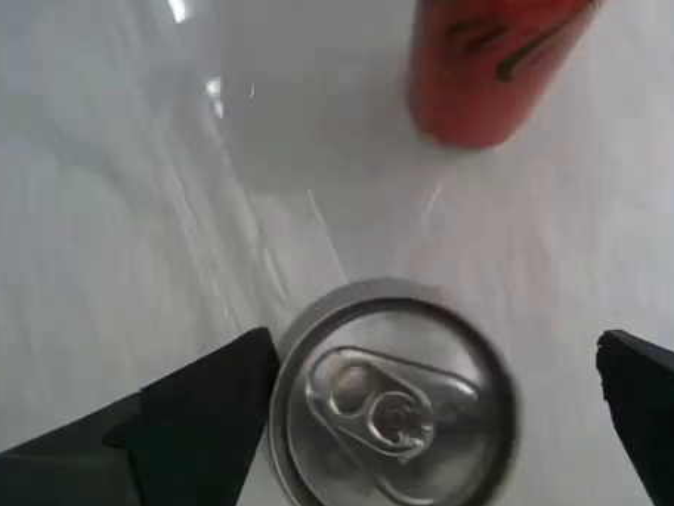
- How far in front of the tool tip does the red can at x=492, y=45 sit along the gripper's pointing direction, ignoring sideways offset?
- Something like 8.2 cm.
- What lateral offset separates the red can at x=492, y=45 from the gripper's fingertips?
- About 2.3 cm to the right, I think.
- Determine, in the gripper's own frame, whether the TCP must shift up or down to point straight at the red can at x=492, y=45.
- Go up.
